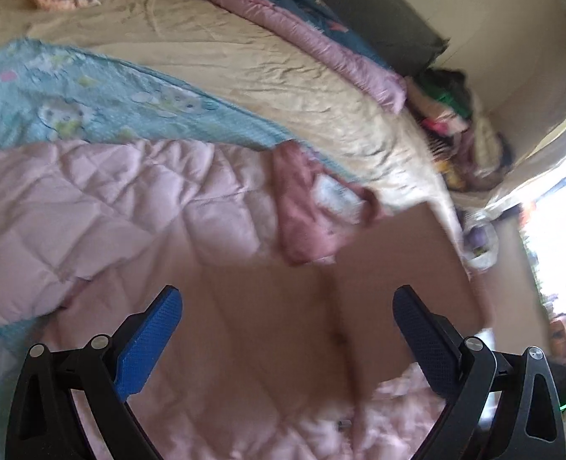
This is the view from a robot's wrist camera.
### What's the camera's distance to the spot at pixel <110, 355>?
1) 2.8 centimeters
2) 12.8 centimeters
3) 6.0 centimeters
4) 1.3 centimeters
3

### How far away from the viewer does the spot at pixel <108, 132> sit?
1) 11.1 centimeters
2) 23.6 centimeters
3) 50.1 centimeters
2

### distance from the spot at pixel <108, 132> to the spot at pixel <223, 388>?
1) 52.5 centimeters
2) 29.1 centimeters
2

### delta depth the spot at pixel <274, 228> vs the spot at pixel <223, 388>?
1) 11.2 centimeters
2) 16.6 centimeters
1

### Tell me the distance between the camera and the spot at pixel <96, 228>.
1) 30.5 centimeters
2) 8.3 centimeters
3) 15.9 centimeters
3

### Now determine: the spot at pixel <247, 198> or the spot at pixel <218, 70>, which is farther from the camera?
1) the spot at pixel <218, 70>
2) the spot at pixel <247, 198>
1

